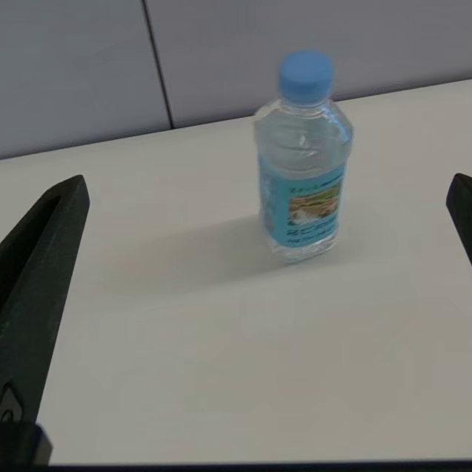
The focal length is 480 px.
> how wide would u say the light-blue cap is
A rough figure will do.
0.03m.
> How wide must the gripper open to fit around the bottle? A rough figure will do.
0.06m.
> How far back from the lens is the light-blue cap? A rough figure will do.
0.28m.
